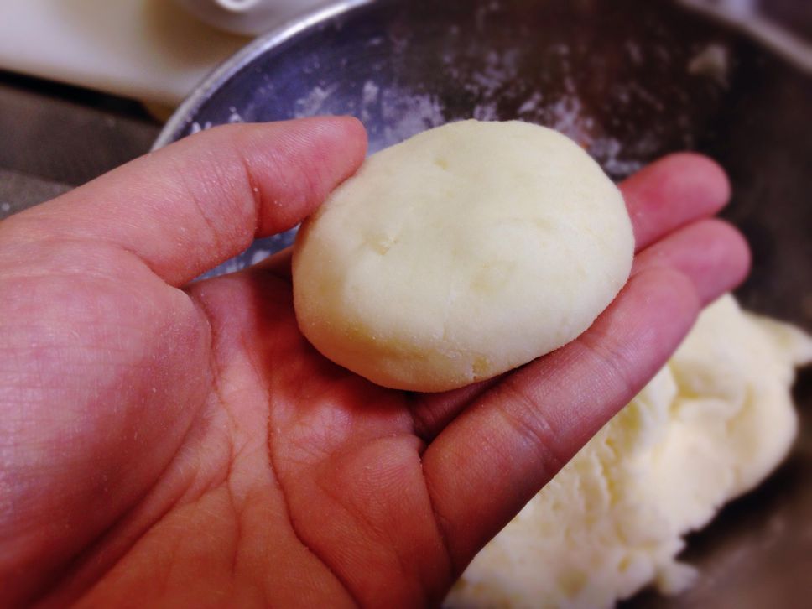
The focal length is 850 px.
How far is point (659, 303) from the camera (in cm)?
17.5
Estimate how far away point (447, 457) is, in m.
0.159
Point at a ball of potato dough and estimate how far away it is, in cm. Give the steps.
Position in the image: (461, 256)
Endpoints: (295, 309), (622, 200)
Apparent size = √((622 - 295)² + (309 - 200)²) = 345 px
True size ≈ 6.3 cm
Distance = focal length × true size / apparent size = 850 × 6.3 / 345 = 15.5 cm
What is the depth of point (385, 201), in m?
0.163
